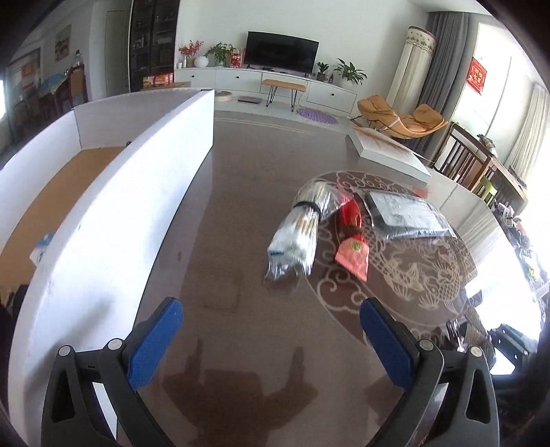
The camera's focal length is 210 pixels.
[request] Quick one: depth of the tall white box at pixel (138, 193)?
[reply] ~12.9 centimeters
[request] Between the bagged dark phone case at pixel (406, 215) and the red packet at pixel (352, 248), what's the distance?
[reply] ~15.6 centimeters
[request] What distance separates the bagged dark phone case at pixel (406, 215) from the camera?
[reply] ~27.1 centimeters
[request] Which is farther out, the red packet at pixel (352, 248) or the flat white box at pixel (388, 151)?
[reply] The flat white box
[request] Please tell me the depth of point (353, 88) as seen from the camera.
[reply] ~214.0 centimeters
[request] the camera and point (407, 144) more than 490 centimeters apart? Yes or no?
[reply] No
